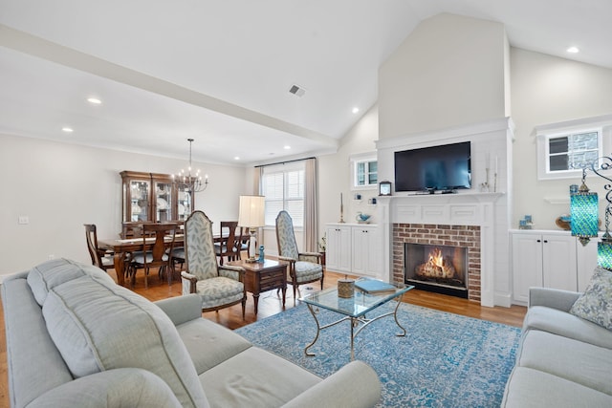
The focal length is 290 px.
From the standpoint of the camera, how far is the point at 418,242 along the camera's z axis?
448 centimetres

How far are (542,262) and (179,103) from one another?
5.06 m

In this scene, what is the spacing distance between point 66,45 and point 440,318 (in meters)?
4.87

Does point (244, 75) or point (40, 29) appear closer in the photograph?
point (40, 29)

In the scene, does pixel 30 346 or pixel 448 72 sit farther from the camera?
pixel 448 72

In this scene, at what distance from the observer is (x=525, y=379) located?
1438mm

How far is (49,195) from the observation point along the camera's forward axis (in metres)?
5.30

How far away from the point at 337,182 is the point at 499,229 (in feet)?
10.7

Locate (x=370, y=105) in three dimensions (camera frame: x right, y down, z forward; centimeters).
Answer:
(127, -194, 578)

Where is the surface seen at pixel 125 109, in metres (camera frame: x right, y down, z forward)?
(-2.49, -1.31, 4.05)

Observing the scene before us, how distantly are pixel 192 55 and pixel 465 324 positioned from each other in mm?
4319

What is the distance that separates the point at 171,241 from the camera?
4.80 meters

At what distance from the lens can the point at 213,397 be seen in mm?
1277

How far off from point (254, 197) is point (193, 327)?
6.23 feet

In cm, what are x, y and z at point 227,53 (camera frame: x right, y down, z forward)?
(-98, -186, 363)

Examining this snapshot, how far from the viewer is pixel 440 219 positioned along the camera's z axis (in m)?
4.23

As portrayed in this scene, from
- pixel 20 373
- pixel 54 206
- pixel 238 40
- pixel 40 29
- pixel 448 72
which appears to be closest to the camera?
pixel 20 373

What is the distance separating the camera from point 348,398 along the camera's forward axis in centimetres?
108

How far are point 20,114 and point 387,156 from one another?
17.9 feet

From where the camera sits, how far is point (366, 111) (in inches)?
231

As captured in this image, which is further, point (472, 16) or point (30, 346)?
point (472, 16)

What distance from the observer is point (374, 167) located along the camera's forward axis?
5.85 metres

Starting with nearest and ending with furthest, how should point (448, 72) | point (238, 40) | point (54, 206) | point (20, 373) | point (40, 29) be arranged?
point (20, 373) → point (40, 29) → point (238, 40) → point (448, 72) → point (54, 206)
